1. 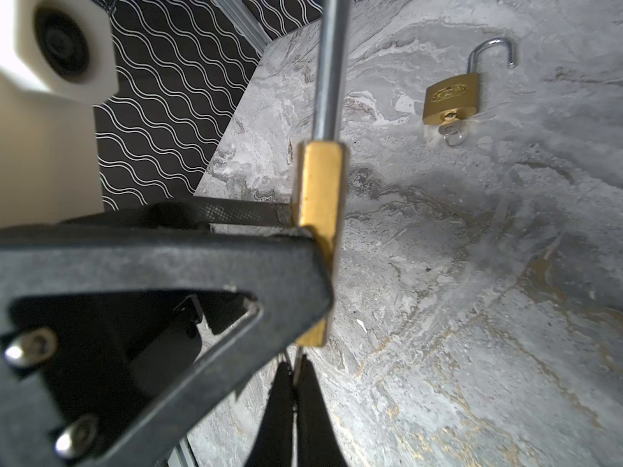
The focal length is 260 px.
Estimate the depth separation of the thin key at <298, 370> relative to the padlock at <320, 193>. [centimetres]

2.6 cm

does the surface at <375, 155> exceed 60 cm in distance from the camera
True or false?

false

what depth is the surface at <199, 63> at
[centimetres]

62.0 cm

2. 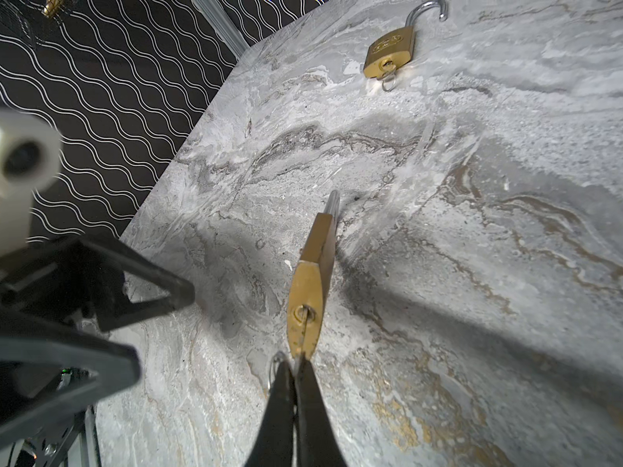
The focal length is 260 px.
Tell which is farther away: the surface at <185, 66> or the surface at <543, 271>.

the surface at <185, 66>

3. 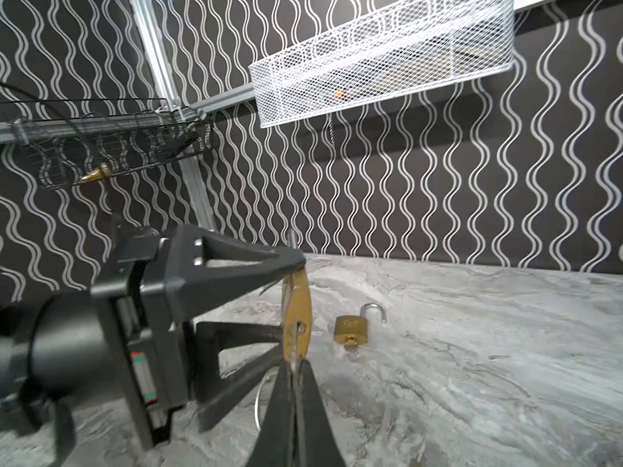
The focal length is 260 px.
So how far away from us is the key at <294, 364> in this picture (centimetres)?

9.1 cm

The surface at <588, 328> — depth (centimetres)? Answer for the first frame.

17.6 cm

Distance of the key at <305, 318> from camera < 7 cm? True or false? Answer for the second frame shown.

false

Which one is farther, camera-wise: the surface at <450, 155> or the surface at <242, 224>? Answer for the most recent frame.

the surface at <242, 224>

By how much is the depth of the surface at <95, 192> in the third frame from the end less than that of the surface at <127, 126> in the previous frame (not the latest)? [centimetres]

48.0 cm

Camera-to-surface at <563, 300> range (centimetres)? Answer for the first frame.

18.6 cm

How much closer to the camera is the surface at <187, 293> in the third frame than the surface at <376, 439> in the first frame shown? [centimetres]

10.7 cm

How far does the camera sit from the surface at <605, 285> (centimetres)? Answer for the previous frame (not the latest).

12.1 cm

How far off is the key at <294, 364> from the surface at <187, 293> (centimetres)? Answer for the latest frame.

5.6 cm

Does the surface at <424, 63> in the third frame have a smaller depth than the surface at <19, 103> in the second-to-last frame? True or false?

true

